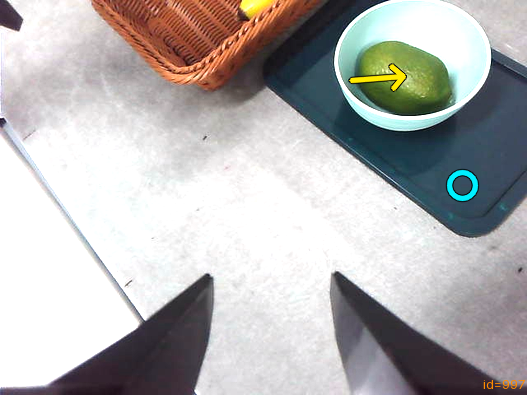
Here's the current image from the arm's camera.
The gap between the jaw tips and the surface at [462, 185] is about 25.3 cm.
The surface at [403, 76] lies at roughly 30.5 cm from the camera.
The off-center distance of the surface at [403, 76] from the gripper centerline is 10.8 cm to the right.
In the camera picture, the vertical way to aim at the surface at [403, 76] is up.
